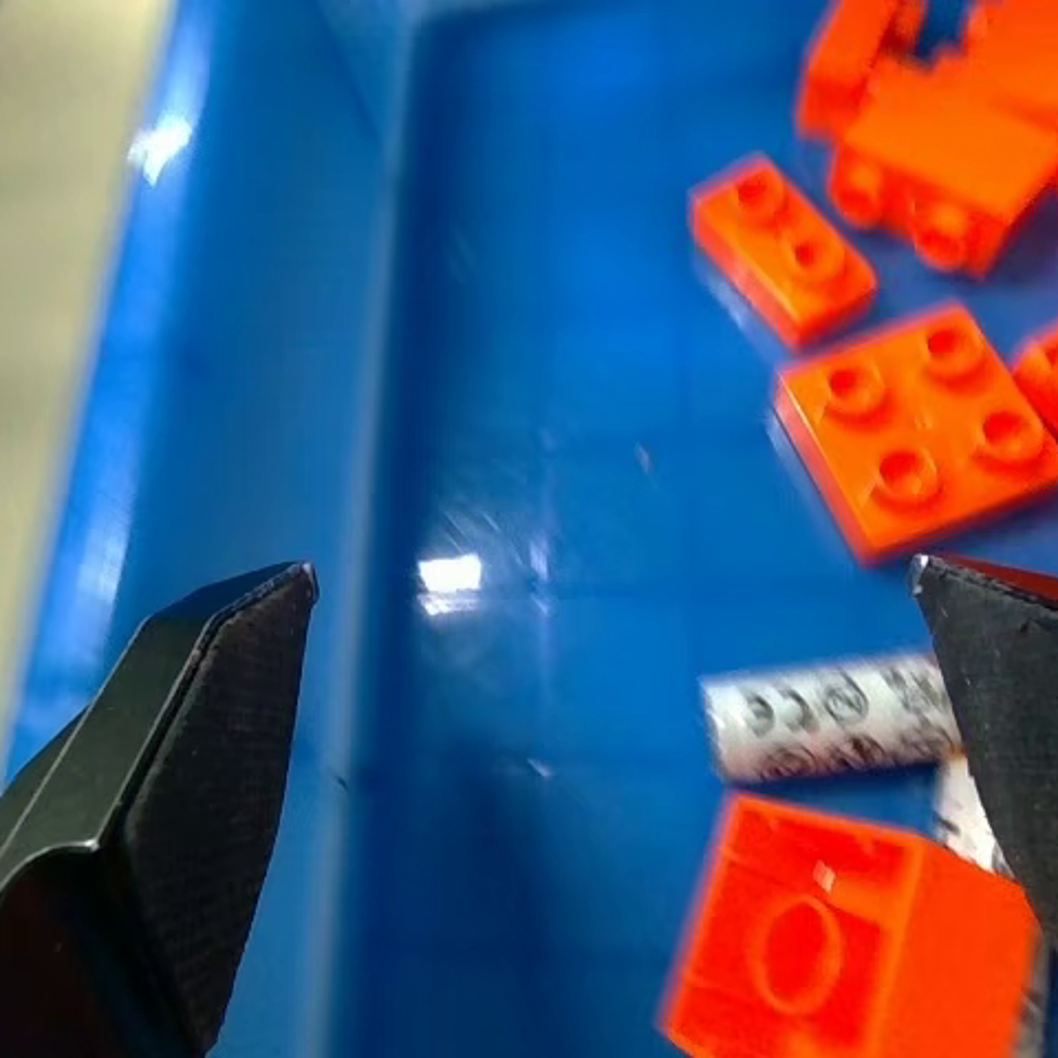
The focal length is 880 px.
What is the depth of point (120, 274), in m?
0.11
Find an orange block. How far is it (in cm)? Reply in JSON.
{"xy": [911, 424], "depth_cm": 12.7}
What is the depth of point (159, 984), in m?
0.06
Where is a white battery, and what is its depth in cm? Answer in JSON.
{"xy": [860, 715], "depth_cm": 11.2}
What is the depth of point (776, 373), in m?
0.14
